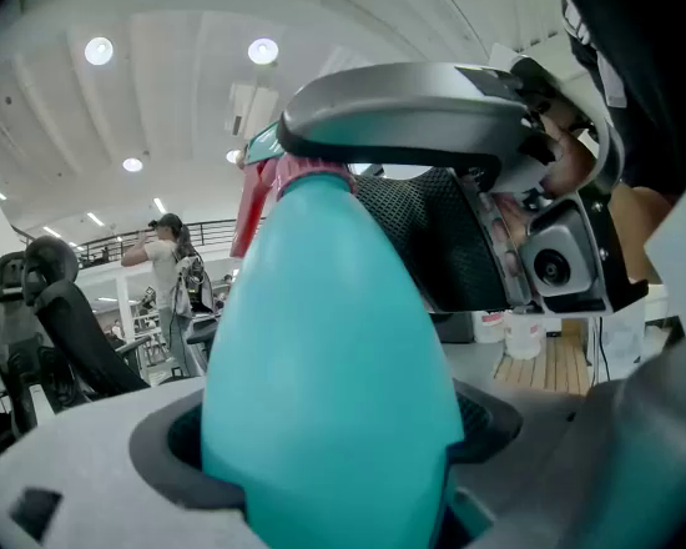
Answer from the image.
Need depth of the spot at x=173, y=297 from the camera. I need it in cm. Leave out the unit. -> 90.7
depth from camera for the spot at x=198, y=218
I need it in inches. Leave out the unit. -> 186.9
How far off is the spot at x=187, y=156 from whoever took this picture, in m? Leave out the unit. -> 4.098
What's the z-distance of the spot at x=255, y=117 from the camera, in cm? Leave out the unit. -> 357.3
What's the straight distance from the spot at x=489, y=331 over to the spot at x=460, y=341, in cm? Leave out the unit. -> 29.9
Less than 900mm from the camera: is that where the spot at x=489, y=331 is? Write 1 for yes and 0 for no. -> 0
